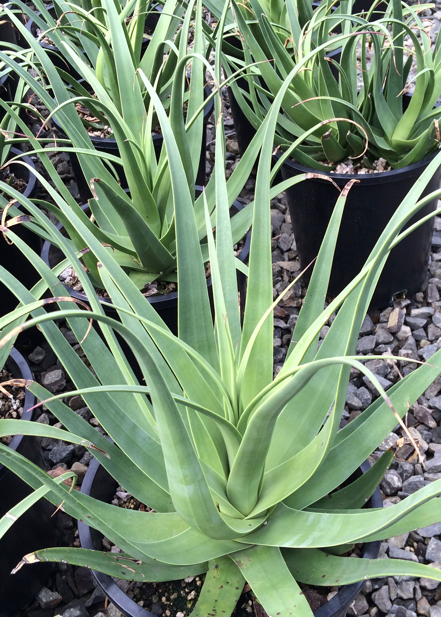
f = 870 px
Question: How long is the pot rim at (153,300) in actual size in mm?
Answer: 262

Question: How about the black plastic nursery pot at (156,301), does it exceed 100 millimetres across?
Answer: Yes.

